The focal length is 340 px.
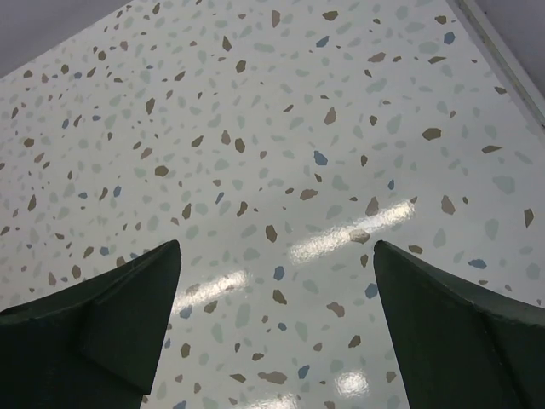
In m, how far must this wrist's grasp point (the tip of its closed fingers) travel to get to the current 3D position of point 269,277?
0.231

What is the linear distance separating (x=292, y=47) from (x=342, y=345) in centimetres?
36.0

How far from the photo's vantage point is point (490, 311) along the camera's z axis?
72 mm

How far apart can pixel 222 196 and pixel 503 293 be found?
311mm

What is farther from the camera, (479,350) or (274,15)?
(274,15)

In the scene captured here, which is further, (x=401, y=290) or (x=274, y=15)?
(x=274, y=15)

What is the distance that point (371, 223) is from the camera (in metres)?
0.357

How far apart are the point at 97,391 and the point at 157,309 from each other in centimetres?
4.1

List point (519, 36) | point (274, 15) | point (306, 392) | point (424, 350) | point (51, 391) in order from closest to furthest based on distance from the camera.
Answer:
1. point (51, 391)
2. point (424, 350)
3. point (306, 392)
4. point (519, 36)
5. point (274, 15)

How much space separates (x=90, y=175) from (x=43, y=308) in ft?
1.489

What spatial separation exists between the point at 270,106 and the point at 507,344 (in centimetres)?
39.0

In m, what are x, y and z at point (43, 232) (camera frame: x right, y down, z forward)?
(-0.336, 0.032, 0.470)

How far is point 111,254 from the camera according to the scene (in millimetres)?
433

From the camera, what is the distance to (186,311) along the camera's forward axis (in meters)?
0.390

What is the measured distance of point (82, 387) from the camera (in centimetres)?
7.6

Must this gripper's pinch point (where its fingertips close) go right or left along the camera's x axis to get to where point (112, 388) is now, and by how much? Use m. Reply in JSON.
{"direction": "left", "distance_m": 0.043}

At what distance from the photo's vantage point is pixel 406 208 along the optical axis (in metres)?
0.350

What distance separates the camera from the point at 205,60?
458 mm

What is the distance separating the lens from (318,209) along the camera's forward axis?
0.374 metres

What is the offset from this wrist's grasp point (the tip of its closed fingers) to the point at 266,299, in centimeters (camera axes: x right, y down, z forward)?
(-1.2, 8.1, 22.0)

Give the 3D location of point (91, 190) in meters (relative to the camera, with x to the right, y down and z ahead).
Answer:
(-0.262, -0.027, 0.463)

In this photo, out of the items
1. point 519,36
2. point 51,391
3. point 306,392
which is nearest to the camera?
point 51,391

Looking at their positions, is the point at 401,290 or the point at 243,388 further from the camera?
the point at 243,388

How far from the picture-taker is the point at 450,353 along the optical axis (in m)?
0.083

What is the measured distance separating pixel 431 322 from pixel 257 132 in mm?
352

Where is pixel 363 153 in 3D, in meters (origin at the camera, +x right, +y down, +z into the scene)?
(0.094, -0.062, 0.374)

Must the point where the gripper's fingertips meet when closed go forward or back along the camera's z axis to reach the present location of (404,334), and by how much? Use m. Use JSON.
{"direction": "back", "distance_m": 0.036}
